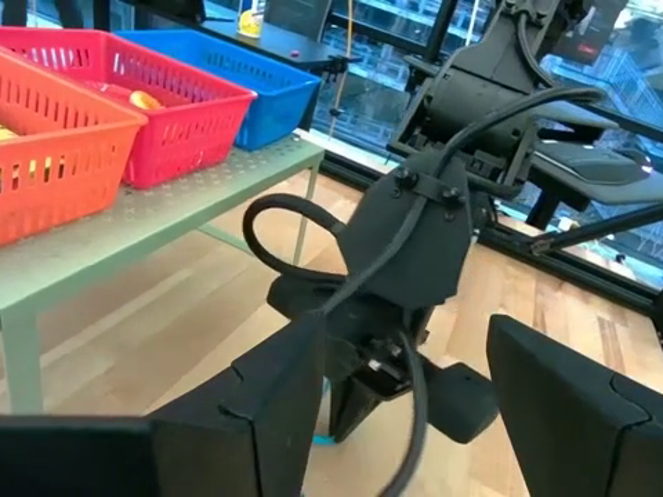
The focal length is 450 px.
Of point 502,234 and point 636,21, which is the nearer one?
point 502,234

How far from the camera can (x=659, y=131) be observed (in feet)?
7.778

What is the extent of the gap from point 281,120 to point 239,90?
63mm

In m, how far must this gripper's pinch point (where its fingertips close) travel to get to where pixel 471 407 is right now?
0.180

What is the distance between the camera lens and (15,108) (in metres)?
0.270

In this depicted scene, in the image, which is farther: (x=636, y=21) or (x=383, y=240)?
(x=636, y=21)

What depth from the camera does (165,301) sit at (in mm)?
427

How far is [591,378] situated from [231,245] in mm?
486

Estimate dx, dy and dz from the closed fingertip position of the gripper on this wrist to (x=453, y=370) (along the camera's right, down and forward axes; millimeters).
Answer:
(61, 58, 173)

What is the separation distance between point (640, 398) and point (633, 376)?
1.802ft

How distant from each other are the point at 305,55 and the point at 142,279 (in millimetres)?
1523

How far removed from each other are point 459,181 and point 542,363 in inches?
5.45

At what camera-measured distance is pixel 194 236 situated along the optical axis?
522mm

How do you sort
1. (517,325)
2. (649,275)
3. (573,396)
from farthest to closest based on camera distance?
1. (649,275)
2. (517,325)
3. (573,396)

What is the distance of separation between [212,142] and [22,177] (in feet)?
0.462

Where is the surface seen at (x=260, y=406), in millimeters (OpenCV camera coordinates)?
(-10, 22, 63)

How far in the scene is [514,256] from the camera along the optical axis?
674 mm

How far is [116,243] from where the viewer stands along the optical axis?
0.236 meters

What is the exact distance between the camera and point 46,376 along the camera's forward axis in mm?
334

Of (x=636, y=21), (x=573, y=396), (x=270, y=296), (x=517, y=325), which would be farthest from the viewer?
(x=636, y=21)

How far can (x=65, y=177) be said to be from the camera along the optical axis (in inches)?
8.68

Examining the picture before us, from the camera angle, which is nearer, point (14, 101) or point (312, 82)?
point (14, 101)

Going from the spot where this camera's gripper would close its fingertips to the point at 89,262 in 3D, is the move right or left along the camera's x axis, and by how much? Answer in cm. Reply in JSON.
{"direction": "left", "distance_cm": 13.2}

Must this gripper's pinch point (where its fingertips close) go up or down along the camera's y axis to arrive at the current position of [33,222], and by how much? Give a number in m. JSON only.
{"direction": "up", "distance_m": 0.032}

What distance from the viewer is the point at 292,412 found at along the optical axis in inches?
3.00

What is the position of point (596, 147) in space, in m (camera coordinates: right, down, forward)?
(0.712, -0.274, 1.153)

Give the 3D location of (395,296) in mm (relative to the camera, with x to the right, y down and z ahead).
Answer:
(31, 23, 215)
